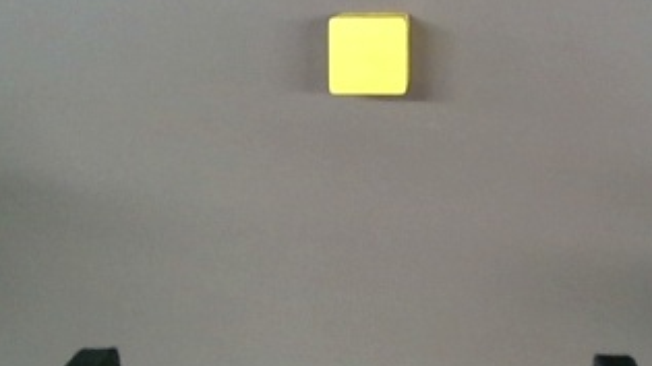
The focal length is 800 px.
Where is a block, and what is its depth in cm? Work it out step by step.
Pixel: (369, 54)
Endpoints: (326, 55), (412, 55)
Size in the image = 412 − 326 = 86 px
Actual size ≈ 5.6 cm
Depth = focal length × actual size ÷ size in the image = 800 × 5.6 ÷ 86 = 52.1 cm
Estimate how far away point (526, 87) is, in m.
0.554
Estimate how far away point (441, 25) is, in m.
0.551
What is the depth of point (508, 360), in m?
0.586
